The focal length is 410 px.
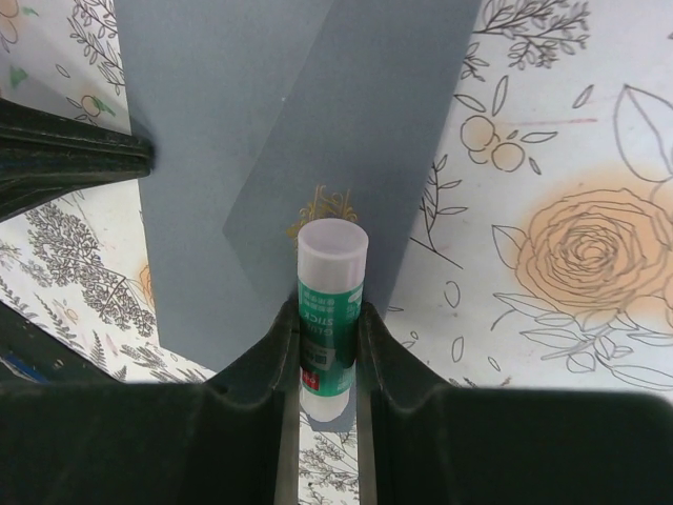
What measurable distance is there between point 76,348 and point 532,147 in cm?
28.0

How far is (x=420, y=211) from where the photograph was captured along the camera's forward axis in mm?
129

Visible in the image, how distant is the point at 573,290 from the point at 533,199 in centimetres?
3.3

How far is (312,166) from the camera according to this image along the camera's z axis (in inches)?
5.23

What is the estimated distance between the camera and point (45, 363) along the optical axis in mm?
298

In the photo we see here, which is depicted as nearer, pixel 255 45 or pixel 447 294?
pixel 255 45

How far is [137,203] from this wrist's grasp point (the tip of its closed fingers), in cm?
9.5

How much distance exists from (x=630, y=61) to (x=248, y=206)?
117 mm

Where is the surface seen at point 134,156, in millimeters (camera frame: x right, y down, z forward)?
(-72, -36, 146)

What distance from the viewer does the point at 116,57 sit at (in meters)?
0.139

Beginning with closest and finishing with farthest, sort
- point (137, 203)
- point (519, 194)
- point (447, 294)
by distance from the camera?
point (519, 194) → point (447, 294) → point (137, 203)

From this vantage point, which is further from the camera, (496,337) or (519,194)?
(496,337)

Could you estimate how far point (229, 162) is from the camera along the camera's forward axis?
0.143m

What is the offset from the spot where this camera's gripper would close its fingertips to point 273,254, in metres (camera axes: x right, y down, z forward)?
(-0.023, -0.020, 0.008)

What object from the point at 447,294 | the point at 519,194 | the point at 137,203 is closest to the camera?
the point at 519,194

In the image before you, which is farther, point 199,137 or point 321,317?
point 199,137

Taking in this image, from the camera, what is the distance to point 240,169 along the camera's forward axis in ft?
0.470

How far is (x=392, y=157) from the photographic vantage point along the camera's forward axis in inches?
4.83

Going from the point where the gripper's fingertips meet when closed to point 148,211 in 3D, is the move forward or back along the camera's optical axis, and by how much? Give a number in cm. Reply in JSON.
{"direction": "forward", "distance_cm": 2.2}

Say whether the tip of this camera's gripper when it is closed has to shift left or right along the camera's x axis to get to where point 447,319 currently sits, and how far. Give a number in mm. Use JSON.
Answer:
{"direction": "right", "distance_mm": 41}

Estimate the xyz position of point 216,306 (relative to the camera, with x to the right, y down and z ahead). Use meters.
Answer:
(-0.055, 0.022, 0.187)

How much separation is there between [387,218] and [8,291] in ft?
0.833

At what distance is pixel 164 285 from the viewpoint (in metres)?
0.194

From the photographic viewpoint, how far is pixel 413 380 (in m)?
0.082

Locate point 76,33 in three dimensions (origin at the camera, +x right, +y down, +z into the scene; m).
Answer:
(-0.089, -0.077, 0.140)

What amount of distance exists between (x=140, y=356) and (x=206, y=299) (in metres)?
0.082
